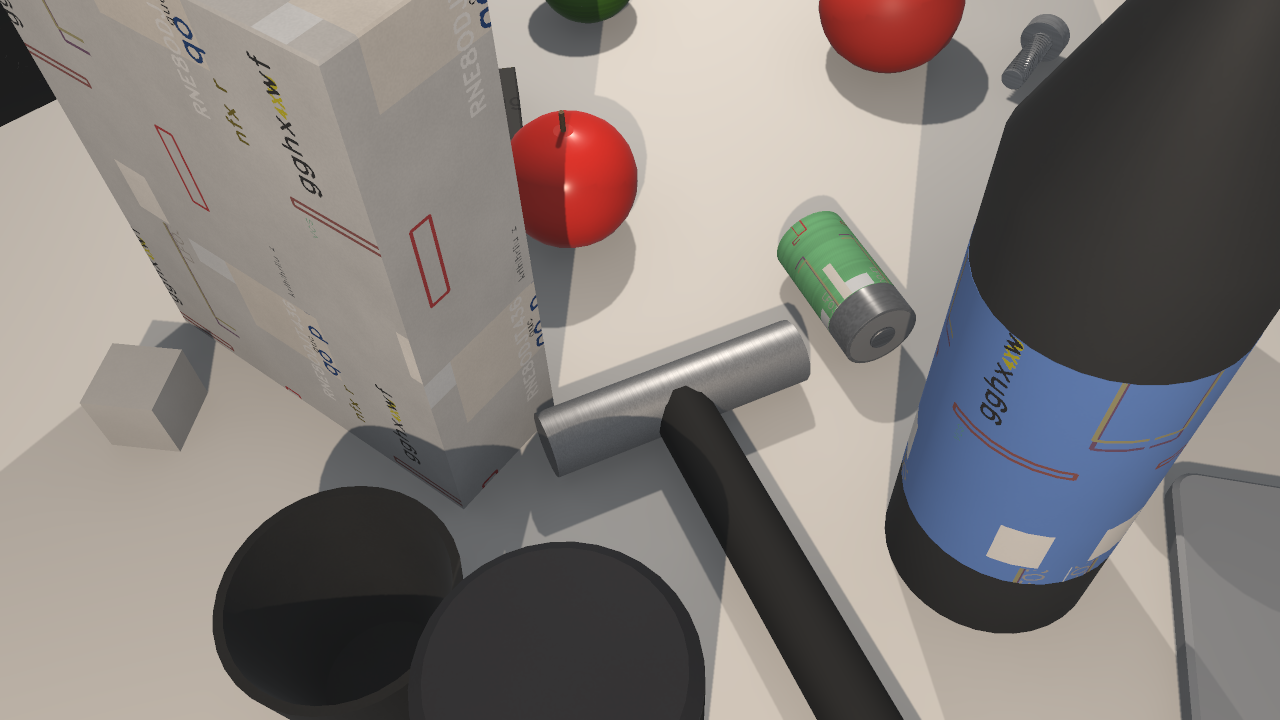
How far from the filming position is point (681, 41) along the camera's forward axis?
0.593 meters

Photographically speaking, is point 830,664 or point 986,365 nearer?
point 986,365

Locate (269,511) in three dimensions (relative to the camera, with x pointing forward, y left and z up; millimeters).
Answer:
(419, 145, -59)

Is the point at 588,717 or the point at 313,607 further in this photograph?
the point at 313,607

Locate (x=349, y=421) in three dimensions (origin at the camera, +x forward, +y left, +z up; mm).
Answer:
(430, 117, -25)

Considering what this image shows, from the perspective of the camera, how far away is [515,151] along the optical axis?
1.532 ft

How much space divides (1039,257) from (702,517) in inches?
7.70

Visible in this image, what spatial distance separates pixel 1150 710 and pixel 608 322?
0.255 metres

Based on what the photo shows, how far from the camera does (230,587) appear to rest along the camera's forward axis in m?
0.318

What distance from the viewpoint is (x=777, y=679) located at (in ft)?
1.221

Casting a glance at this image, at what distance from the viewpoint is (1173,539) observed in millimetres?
392

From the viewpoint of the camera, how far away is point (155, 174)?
1.218ft

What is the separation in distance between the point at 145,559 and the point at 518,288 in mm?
181

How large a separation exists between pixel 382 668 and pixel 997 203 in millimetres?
257

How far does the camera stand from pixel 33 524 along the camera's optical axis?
1.375 ft

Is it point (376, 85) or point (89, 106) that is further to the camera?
point (89, 106)

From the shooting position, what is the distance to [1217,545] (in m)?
0.385

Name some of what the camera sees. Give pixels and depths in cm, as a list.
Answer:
- hammer (731,497): 38.8 cm
- bolt (1036,48): 55.2 cm
